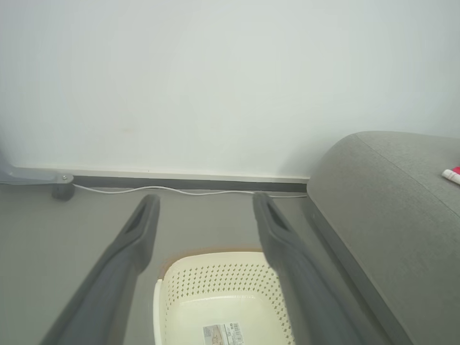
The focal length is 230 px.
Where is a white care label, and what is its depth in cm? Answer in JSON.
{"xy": [224, 333], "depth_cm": 49.4}
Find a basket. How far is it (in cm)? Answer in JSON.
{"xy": [217, 298], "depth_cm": 54.9}
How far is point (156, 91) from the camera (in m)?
0.635
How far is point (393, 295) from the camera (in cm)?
46.7
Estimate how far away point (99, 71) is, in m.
0.581
